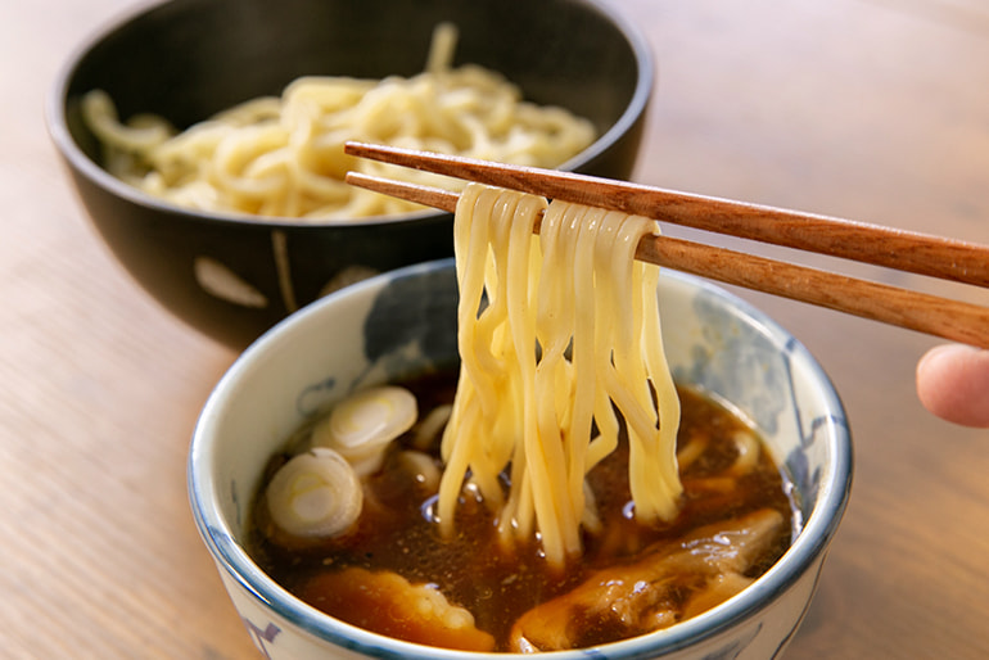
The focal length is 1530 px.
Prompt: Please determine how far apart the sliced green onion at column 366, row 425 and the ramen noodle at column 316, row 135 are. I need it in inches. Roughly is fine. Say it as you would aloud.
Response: Four inches.

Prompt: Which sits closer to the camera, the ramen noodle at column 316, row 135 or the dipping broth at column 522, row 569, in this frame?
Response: The dipping broth.

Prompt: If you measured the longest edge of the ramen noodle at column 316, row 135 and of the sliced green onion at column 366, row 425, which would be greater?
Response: The ramen noodle.

